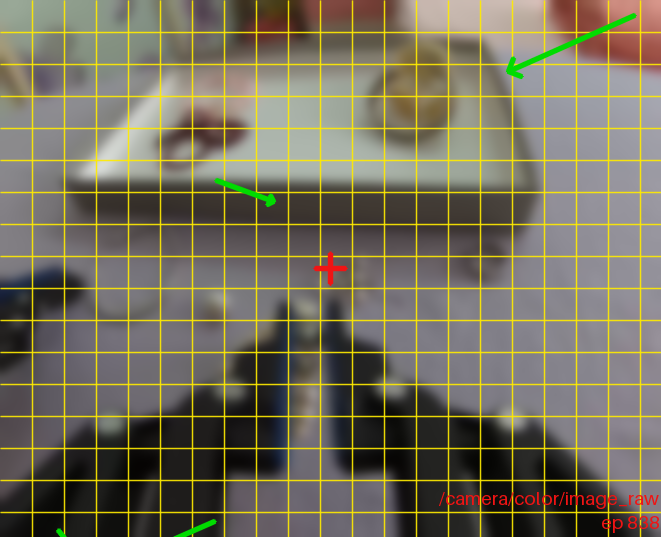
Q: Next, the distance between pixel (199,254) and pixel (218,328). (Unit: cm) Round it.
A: 5 centimeters
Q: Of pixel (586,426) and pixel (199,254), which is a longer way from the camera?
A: Pixel (199,254)
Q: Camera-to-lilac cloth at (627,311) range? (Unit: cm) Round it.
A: 17 centimeters
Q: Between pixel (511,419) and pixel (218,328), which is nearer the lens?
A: Pixel (511,419)
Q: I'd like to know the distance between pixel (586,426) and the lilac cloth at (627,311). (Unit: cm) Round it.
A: 7 centimeters
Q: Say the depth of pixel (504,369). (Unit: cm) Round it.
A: 16 centimeters
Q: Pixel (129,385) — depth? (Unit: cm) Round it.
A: 18 centimeters
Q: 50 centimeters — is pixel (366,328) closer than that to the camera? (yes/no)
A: Yes
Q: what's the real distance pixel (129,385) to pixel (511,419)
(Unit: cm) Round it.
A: 18 centimeters
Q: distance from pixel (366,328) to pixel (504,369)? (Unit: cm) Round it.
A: 7 centimeters
